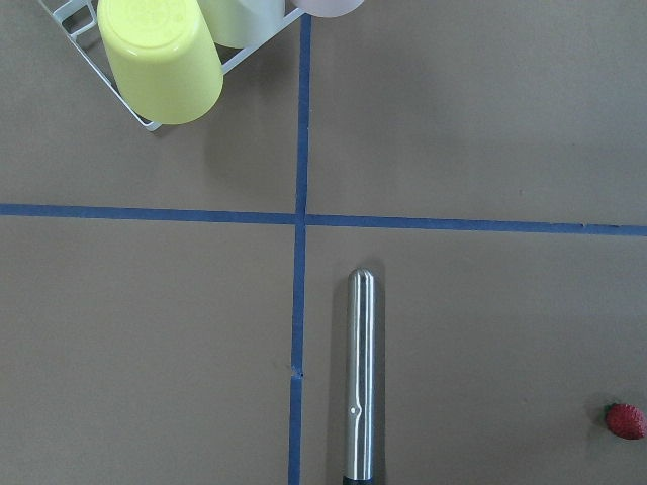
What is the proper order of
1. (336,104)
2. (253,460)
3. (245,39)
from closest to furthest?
(245,39), (253,460), (336,104)

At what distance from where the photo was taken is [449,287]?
426mm

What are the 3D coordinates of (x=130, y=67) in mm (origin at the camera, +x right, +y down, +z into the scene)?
(-115, -106, 279)

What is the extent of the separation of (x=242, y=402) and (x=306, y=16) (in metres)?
0.353

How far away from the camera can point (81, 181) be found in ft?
1.337

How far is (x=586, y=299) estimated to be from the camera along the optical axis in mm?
436

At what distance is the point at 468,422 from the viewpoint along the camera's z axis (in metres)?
0.417

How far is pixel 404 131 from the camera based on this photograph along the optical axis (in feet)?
1.427

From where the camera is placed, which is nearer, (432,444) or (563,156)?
(432,444)

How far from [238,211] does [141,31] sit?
0.590 feet

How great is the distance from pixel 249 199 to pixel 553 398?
0.328 m

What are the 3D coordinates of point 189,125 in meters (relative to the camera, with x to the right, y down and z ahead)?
(-0.120, -0.107, 0.419)

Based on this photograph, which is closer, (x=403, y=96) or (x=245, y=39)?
(x=245, y=39)

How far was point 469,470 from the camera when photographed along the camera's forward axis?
41.4 centimetres

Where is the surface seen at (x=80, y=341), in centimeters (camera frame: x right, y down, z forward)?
(-20.6, 8.1, 39.7)

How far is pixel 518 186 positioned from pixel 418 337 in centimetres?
17.0

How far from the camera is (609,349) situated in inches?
17.06

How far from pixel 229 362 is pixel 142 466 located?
0.111m

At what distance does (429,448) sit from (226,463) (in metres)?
0.175

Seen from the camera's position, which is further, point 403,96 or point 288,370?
point 403,96

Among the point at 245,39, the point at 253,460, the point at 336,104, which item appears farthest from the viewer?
the point at 336,104

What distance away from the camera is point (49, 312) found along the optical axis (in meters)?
0.396

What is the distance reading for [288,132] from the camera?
1.398ft
